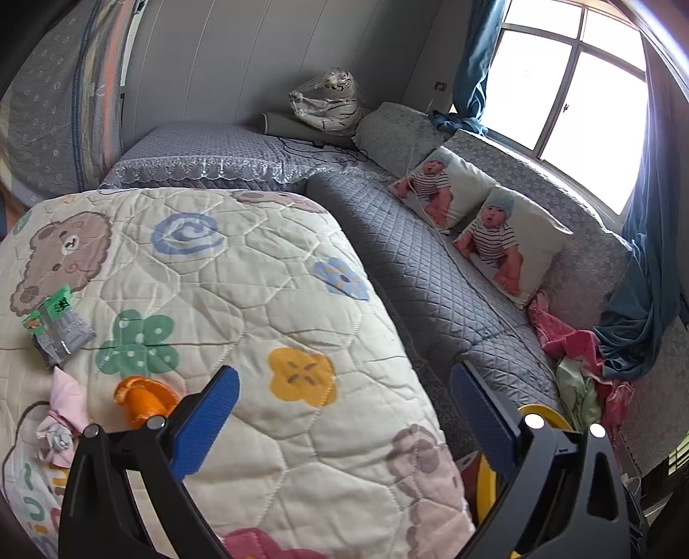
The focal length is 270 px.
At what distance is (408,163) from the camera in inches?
54.51

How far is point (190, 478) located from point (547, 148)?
1.961 meters

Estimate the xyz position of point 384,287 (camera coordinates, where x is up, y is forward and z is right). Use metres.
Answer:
(0.014, 0.717, 0.108)

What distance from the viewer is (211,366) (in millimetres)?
208

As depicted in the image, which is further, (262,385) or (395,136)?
(395,136)

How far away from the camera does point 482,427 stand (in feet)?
0.255

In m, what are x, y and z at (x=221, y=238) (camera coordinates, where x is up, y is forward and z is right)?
(0.074, 0.332, -0.169)

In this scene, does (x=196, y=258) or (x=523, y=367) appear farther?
(x=523, y=367)

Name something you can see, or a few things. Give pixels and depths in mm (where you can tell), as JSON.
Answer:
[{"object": "wrapped plush tiger", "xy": [327, 103], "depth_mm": 1529}, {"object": "orange peel", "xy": [144, 402], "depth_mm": 138}, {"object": "flowered quilt", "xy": [259, 274], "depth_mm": 303}, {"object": "grey quilted sofa", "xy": [431, 267], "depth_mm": 735}, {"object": "crumpled pink tissue", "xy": [64, 413]}]

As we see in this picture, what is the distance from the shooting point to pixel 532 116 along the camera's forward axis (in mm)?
1095

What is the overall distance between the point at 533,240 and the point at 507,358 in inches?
19.90

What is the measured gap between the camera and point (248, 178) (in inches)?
40.21

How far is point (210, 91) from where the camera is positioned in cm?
128.9

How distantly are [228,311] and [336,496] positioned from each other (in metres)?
0.200

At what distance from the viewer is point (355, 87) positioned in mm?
1498

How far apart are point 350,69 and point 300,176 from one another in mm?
1349

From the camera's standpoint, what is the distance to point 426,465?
19.1cm

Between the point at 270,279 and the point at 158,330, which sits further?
the point at 270,279
